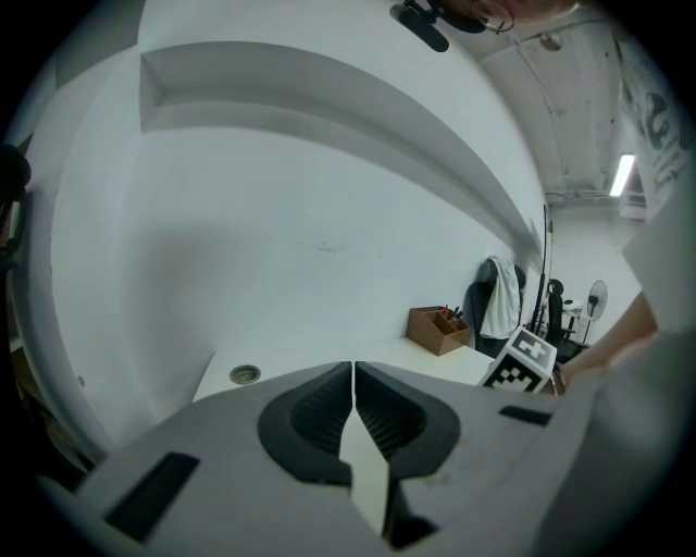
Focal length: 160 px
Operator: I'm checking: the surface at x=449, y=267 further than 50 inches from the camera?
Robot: no
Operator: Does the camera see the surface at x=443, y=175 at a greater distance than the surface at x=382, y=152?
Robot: yes
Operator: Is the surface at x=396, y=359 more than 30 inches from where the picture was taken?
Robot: no
